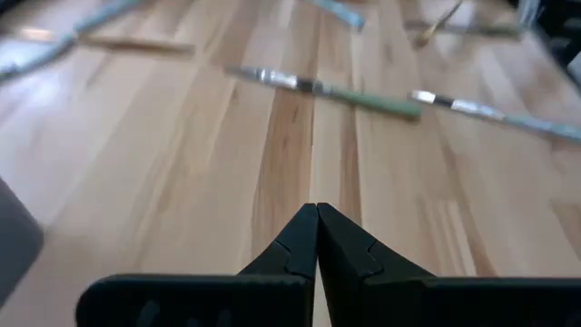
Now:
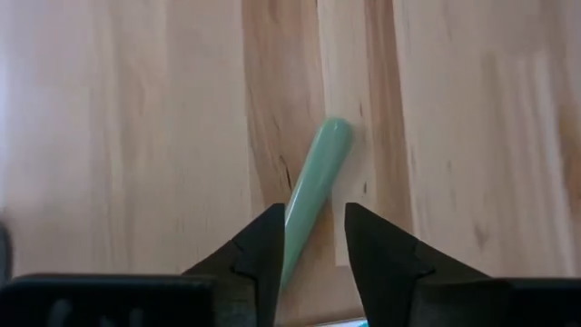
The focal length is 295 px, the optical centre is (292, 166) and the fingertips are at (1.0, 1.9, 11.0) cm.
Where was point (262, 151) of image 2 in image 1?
[259, 223]
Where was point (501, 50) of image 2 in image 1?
[427, 194]
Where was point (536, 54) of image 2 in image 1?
[450, 200]
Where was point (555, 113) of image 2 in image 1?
[468, 241]
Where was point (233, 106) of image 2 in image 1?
[246, 193]
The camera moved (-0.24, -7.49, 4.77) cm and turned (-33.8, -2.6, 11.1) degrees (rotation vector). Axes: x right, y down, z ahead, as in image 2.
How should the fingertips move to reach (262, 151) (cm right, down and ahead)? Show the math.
Same point in image 1: (259, 223)
Lens distortion: small
Without the rotation = (259, 223) rotated by (33.8, 2.6, -11.1) degrees = (266, 47)
Shift in y = 47 - 151 = -104 px
Pixels from centre = 47 - 166 = -119 px
Depth = (focal length * move down - pixels from centre * move ahead) / shift = (295 * (-7.49) - (-119) * 4.77) / (-104) = (-2209.55 - (-567.63)) / (-104) = -1641.92 / (-104) = 15.8 cm
Right of the camera = (x - centre x) * depth / focal length = (262 - 292) * 15.8 / 295 = -1.6 cm
Down from the camera = (y - centre y) * depth / focal length = (151 - 166) * 15.8 / 295 = -0.8 cm
From the fingertips = (right, down, depth) - fingertips = (-1.6, -0.8, 15.8) - (1.0, 1.9, 11.0) = (-2.6, -2.7, 4.8) cm
Would closing now pinch that exact spot? no
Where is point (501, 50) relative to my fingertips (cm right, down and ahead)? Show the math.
Same point in image 1: (427, 194)
Lens distortion: small
Without the rotation = (427, 194) rotated by (33.8, 2.6, -11.1) degrees = (452, -30)
Shift in y = -30 - 50 = -80 px
Pixels from centre = -30 - 166 = -196 px
Depth = (focal length * move down - pixels from centre * move ahead) / shift = (295 * (-7.49) - (-196) * 4.77) / (-80) = (-2209.55 - (-934.92)) / (-80) = -1274.63 / (-80) = 15.9 cm
Right of the camera: about 11.4 cm
Down from the camera: about -6.4 cm
From the fingertips = (right, down, depth) - fingertips = (11.4, -6.4, 15.9) - (1.0, 1.9, 11.0) = (10.4, -8.3, 4.9) cm
Would closing now pinch that exact spot? no
